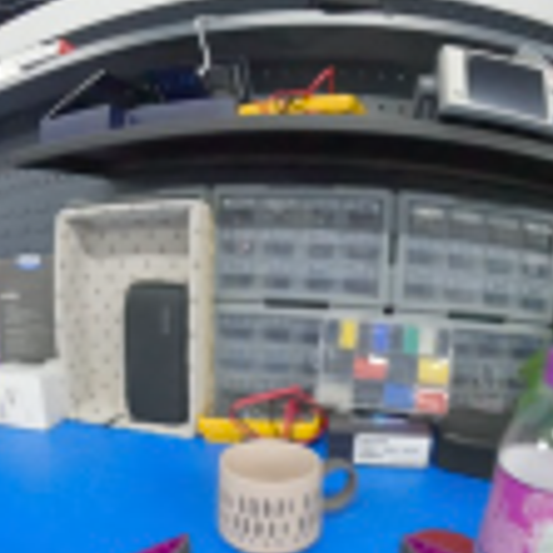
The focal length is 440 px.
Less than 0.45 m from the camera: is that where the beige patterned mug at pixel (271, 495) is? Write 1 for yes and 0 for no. 1
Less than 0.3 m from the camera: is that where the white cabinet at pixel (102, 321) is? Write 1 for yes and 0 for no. 0
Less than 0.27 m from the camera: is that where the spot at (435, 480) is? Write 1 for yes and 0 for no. 0
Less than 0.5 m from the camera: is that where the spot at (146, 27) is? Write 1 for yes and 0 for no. 0
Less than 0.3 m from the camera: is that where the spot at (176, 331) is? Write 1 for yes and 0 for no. 0
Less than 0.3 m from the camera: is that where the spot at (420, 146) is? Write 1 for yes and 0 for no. 0
